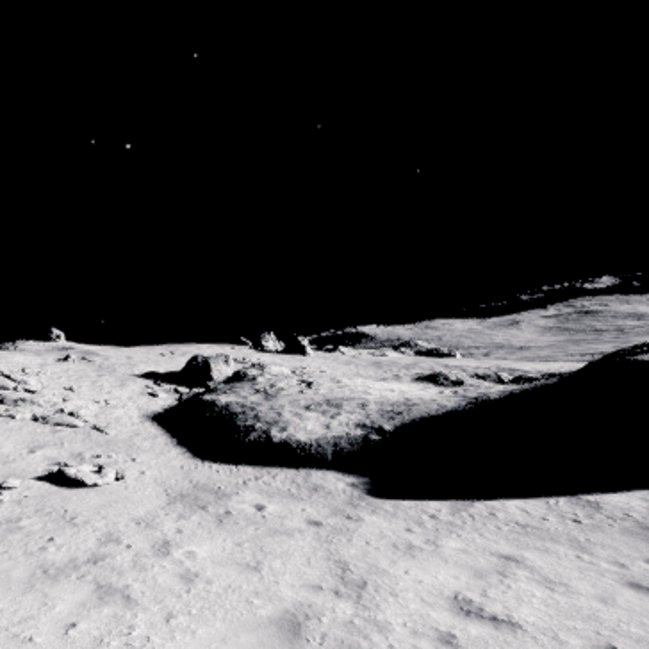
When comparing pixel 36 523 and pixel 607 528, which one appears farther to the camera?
pixel 607 528

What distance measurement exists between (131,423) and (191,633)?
17.2m

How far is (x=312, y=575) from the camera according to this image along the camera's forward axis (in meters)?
9.55

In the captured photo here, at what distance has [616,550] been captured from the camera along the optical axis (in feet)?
38.1

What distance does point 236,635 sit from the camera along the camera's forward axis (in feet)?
23.9

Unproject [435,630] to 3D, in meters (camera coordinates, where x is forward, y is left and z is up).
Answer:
(7.63, -1.49, -4.03)

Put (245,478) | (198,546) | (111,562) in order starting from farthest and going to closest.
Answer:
(245,478), (198,546), (111,562)

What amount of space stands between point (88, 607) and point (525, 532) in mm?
9265

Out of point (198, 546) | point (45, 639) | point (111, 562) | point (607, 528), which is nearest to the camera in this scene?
point (45, 639)

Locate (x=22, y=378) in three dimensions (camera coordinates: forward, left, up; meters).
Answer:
(24.99, 12.81, -2.32)

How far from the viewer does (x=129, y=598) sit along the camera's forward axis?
8331 mm

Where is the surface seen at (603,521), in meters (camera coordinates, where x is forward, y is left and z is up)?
(14.15, -6.98, -4.92)

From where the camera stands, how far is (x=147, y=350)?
5312cm

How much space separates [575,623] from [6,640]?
722cm

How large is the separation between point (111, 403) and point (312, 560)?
59.0 ft

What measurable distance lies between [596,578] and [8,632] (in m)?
8.90

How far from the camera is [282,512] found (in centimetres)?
1374

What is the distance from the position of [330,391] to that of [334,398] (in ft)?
5.07

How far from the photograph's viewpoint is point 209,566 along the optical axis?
385 inches

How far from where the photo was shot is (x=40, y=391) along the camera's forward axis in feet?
79.8

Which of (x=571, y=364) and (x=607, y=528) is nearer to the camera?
(x=607, y=528)

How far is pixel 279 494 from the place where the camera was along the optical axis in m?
15.6

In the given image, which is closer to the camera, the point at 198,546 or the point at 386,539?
the point at 198,546
